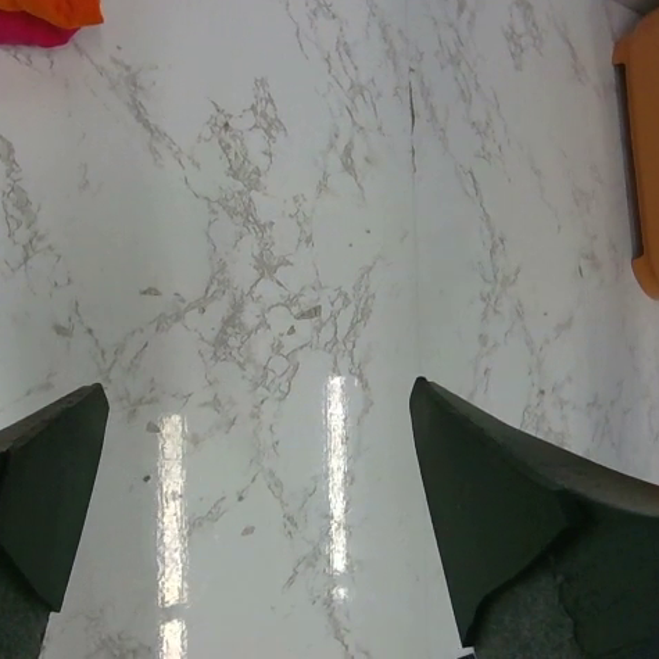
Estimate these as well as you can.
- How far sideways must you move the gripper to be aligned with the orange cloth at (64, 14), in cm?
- 11.4 cm to the left
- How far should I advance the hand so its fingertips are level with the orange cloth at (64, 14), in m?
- around 0.264 m
